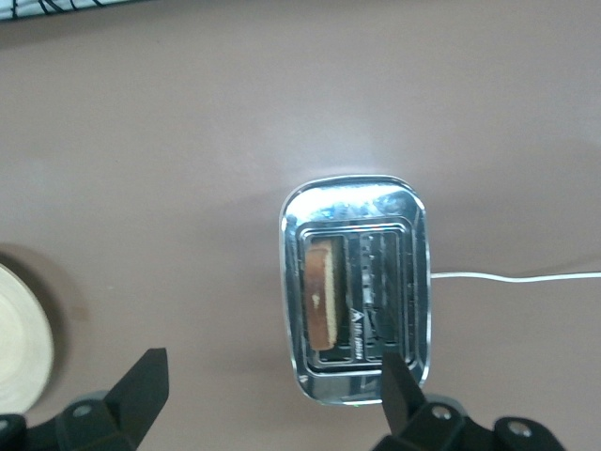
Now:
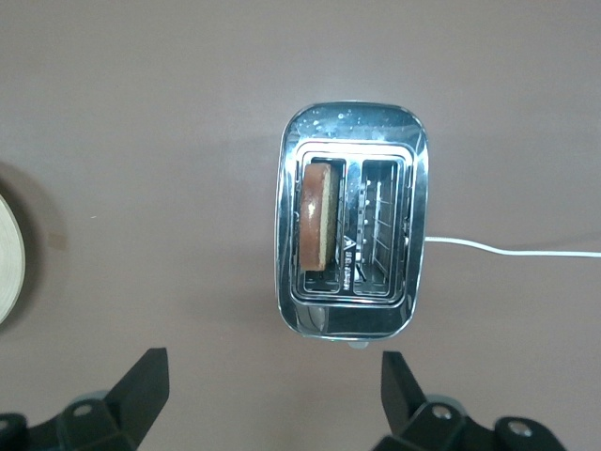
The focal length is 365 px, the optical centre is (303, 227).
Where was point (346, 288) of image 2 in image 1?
[359, 357]
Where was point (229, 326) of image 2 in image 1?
[252, 377]
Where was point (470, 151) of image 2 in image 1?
[469, 185]
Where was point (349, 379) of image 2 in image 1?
[374, 416]
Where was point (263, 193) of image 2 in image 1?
[269, 248]
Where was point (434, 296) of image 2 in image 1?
[449, 329]
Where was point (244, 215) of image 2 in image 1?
[254, 271]
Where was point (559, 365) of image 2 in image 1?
[583, 384]
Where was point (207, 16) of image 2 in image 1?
[194, 84]
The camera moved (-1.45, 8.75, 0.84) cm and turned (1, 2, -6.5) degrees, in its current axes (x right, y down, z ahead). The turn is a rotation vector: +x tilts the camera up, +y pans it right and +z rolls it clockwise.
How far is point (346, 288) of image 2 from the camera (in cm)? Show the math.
Same point in image 1: (359, 357)
Lens distortion: small
Without the rotation = (359, 357) rotated by (-1, -2, 6.5) degrees = (331, 368)
Disparity in y = 368 − 288 = 80 px
Pixels from centre = 368 − 227 = 141 px
Depth = (focal length × move down − pixels from centre × move ahead) / disparity = (365 × 8.75 − 141 × 0.84) / 80 = (3193.75 − 118.44) / 80 = 3075.31 / 80 = 38.4 cm
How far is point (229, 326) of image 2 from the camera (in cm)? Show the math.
Same point in image 1: (252, 377)
Lens distortion: small
Without the rotation = (252, 377) rotated by (-1, -2, 6.5) degrees = (221, 378)
Disparity in y = 378 − 326 = 52 px
Pixels from centre = 378 − 227 = 151 px
Depth = (focal length × move down − pixels from centre × move ahead) / disparity = (365 × 8.75 − 151 × 0.84) / 52 = (3193.75 − 126.84) / 52 = 3066.91 / 52 = 59.0 cm
